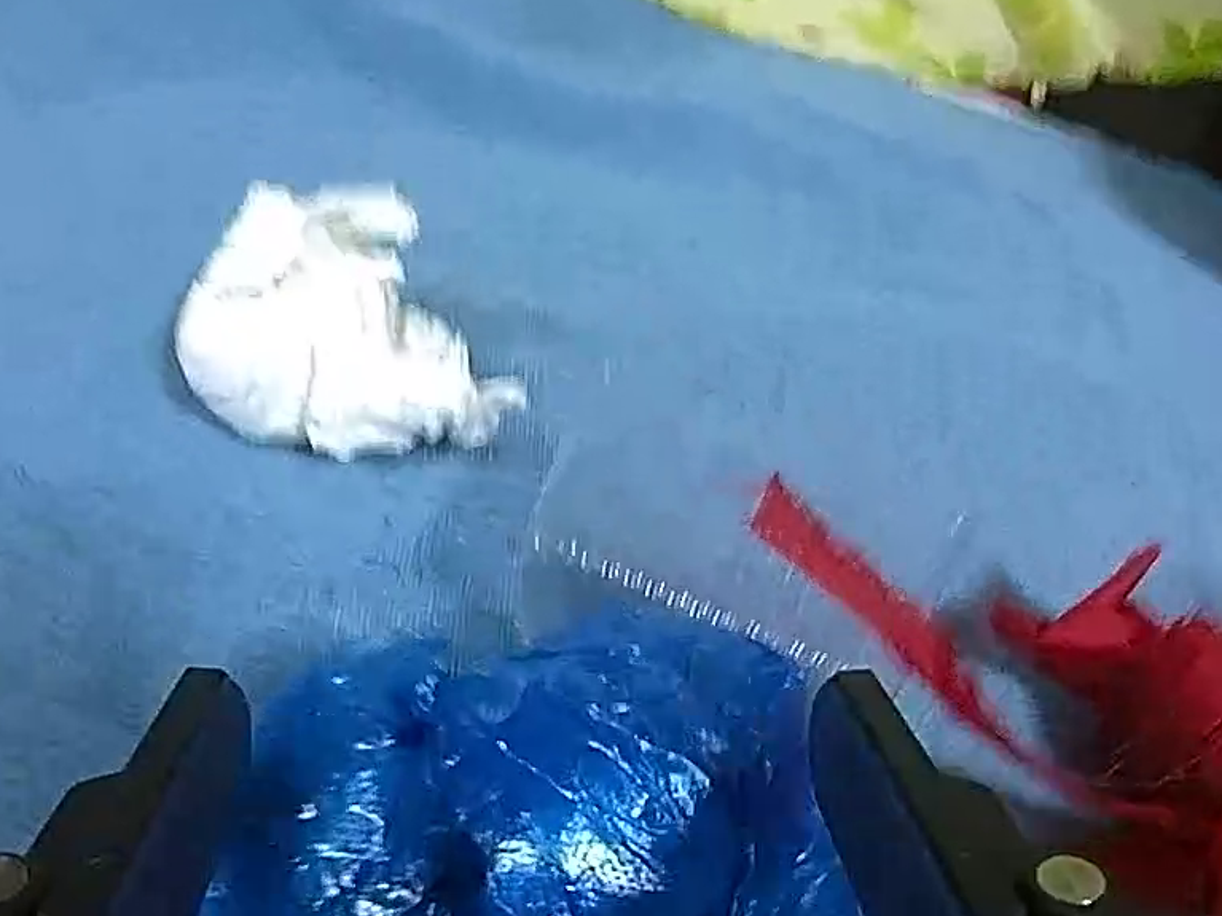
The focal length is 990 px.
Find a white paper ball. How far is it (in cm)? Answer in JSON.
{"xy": [335, 344], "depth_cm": 20.6}
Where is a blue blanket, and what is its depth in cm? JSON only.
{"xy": [48, 137], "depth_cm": 30.2}
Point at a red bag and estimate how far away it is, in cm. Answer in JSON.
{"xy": [1163, 743], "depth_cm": 16.4}
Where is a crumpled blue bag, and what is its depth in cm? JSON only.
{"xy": [526, 854], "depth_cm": 11.1}
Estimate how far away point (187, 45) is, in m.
0.346
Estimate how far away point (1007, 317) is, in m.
0.323
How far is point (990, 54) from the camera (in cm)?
66.8
